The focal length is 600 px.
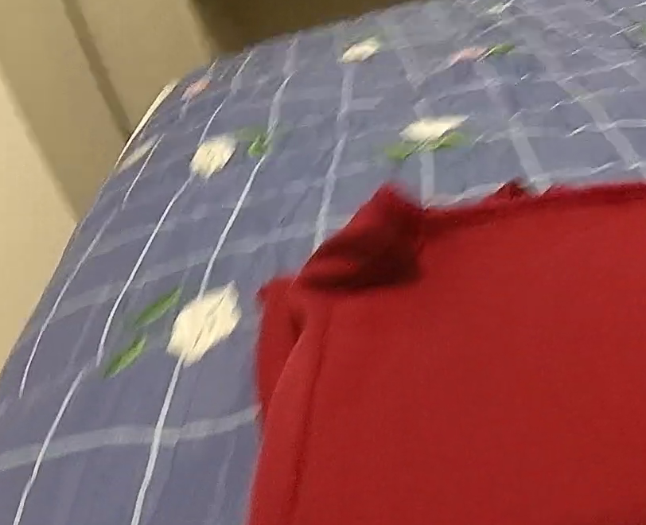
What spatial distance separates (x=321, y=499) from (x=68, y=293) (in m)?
0.309

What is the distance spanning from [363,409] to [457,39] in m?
0.575

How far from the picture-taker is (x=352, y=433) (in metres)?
0.180

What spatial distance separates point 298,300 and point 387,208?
2.19 inches

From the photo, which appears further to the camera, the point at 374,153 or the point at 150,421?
the point at 374,153

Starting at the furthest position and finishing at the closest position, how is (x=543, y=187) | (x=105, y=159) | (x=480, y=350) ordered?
(x=105, y=159)
(x=543, y=187)
(x=480, y=350)

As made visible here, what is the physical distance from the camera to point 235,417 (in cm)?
24.5

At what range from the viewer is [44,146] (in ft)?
4.956

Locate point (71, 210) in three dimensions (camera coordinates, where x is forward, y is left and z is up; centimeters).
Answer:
(162.3, 73.1, 18.2)

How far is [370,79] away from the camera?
589 mm

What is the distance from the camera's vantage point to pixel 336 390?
0.197 m

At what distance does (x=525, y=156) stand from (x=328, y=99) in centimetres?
24.8

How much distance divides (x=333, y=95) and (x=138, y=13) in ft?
3.269

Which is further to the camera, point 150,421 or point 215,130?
point 215,130

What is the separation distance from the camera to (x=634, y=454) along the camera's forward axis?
150mm

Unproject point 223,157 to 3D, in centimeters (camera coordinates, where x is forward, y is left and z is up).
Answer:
(50.9, 8.7, 9.4)

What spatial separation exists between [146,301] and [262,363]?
145mm

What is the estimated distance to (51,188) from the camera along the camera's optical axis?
1.549m

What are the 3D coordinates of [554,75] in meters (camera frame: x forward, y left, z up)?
(0.491, -0.201, 0.179)

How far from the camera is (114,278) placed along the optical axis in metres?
0.391

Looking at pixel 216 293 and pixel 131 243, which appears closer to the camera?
pixel 216 293

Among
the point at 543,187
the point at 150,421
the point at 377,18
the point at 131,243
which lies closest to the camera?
the point at 150,421

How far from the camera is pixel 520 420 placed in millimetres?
173
